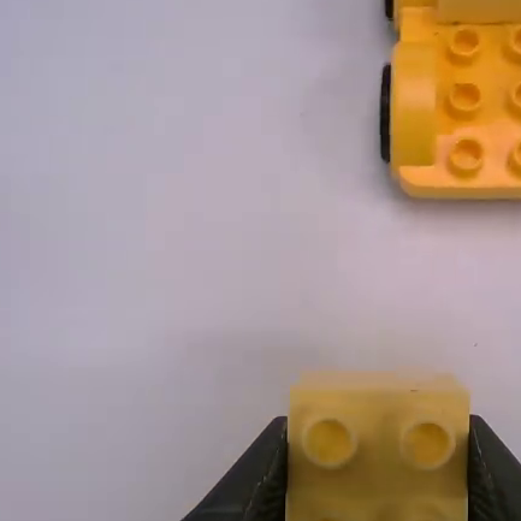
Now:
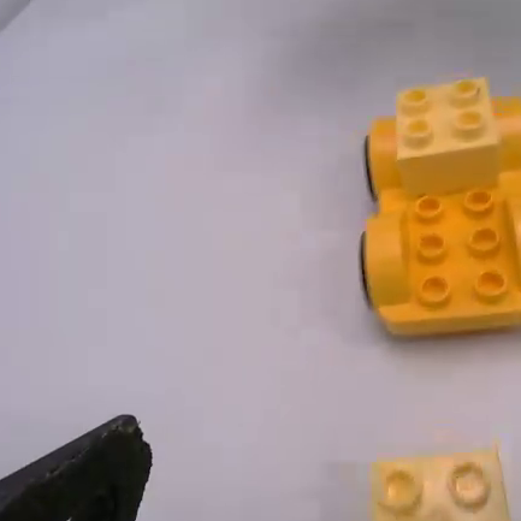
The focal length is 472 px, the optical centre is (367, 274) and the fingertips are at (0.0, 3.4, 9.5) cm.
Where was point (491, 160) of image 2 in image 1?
out of view
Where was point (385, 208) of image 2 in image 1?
[409, 35]
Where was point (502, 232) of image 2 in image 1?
out of view
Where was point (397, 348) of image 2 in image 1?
[407, 209]
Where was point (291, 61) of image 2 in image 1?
out of view
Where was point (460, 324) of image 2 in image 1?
[485, 194]
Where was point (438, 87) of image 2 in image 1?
out of view
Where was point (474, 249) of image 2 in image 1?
[516, 107]
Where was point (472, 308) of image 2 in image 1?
[503, 180]
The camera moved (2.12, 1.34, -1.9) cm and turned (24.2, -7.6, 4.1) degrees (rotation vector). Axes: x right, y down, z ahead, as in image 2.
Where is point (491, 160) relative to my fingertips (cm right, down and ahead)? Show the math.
Same point in image 1: out of view, so can't triangulate
Estimated depth ≈ 14.8 cm
Right of the camera = (x - centre x) × depth / focal length = (491 - 367) × 14.8 / 472 = 3.9 cm
Down from the camera = (y - centre y) × depth / focal length = (160 - 274) × 14.8 / 472 = -3.6 cm
Offset = (right, down, depth) - fingertips = (3.9, -3.6, 14.8) - (0.0, 3.4, 9.5) = (3.9, -7.0, 5.3) cm
Is that point where the fingertips would close? no
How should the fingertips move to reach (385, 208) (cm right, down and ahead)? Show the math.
Same point in image 1: (409, 35)
Lens distortion: small
Corrected for the turn = (409, 35) rotated by (-24.2, 7.6, -4.1) degrees = (457, 246)
Disparity in x = 457 - 385 = 72 px
Pixels from centre = 457 - 367 = 90 px
Depth = (focal length × move right - pixels from centre × move ahead) / disparity = (472 × 2.12 - 90 × (-1.9)) / 72 = (1000.64 - (-171)) / 72 = 1171.64 / 72 = 16.3 cm
Right of the camera = (x - centre x) × depth / focal length = (385 - 367) × 16.3 / 472 = 0.6 cm
Down from the camera = (y - centre y) × depth / focal length = (208 - 274) × 16.3 / 472 = -2.3 cm
Offset = (right, down, depth) - fingertips = (0.6, -2.3, 16.3) - (0.0, 3.4, 9.5) = (0.6, -5.7, 6.8) cm
Is that point where the fingertips would close? no
